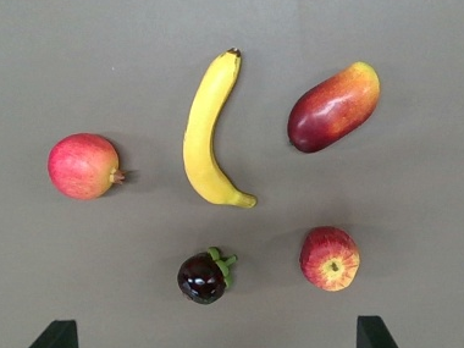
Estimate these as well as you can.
If the dark purple fruit at (204, 274) got shoved toward the apple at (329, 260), would it move to the right from the camera's view?
A. yes B. no
A
Which side of centre would the apple appear on in a copy of this photo wrongly mirrored left-to-right twice, left or right?
A. right B. left
A
From the camera's view, which of right or left makes the statement 'the evenly red round fruit at (84, 160) lies to the ___ of the oblong red-yellow fruit at (335, 108)' true?
A. right B. left
B
To push the oblong red-yellow fruit at (335, 108) off the farther of the photo's left and right edges, which side of it do I poke, left or right?
A. left B. right
B
If the arms must not cross, with one working from the image's left and the other from its right, which object goes to the left arm, the evenly red round fruit at (84, 160) or the dark purple fruit at (204, 274)?
A. the dark purple fruit B. the evenly red round fruit
B
Scanning the photo from top to bottom, do you reach the evenly red round fruit at (84, 160) after the dark purple fruit at (204, 274)?
A. yes B. no
B
